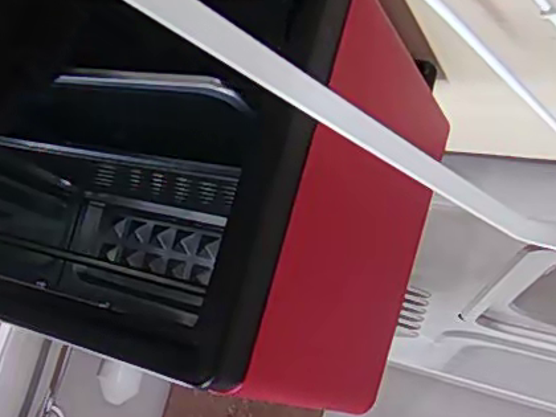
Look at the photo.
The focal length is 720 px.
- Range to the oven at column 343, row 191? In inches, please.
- 11.9 inches
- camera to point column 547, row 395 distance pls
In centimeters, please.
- 48.0 centimeters
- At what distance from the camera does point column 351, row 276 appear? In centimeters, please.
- 32.6 centimeters
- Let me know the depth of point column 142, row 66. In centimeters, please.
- 31.5 centimeters
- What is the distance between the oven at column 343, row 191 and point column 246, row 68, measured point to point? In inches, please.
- 4.4 inches
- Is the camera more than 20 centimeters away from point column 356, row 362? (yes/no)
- yes
